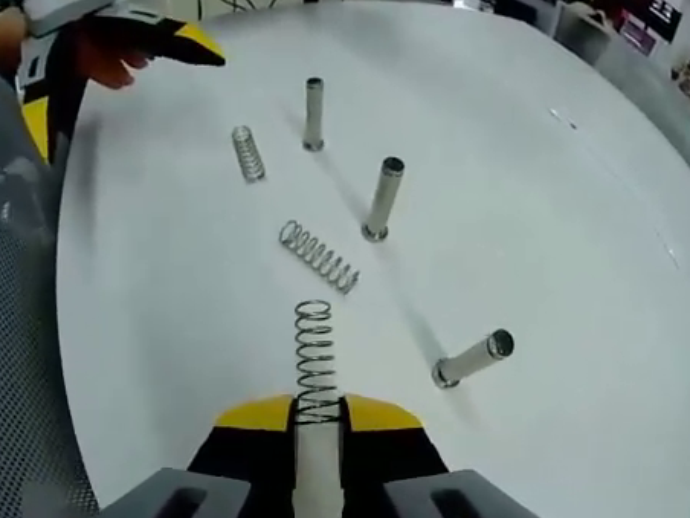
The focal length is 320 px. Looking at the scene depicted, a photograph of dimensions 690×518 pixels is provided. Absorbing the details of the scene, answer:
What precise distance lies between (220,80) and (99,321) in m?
0.275

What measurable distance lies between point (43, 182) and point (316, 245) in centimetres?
27.1

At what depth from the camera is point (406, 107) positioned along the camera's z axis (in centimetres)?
29.0

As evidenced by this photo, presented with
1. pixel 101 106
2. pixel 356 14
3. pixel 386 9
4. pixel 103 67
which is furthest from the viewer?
pixel 386 9

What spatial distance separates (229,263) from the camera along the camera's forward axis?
0.592ft

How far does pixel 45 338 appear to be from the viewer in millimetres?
145

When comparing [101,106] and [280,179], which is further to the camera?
[101,106]

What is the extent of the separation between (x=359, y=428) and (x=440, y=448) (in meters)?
0.084

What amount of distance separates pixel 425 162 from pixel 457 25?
0.531 meters

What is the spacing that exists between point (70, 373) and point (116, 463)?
6.2cm

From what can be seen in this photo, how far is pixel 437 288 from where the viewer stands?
18.8 centimetres

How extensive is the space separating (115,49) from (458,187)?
301 mm

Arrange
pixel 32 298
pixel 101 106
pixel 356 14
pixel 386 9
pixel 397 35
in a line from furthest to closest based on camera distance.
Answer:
pixel 386 9
pixel 356 14
pixel 397 35
pixel 101 106
pixel 32 298

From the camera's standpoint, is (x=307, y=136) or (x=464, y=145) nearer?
(x=307, y=136)

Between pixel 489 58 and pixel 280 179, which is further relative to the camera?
pixel 489 58

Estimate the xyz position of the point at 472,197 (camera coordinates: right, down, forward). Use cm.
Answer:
(9.9, -4.6, 23.3)

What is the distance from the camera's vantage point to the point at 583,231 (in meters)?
0.235

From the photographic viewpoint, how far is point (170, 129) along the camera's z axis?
0.243 metres

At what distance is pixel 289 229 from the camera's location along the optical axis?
0.648ft

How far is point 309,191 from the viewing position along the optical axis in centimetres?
21.6

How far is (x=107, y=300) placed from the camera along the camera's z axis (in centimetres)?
15.6

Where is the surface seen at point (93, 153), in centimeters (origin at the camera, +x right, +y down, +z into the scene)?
(-23.0, -10.0, 22.1)

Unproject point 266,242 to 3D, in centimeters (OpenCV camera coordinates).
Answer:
(-4.7, -1.0, 19.1)
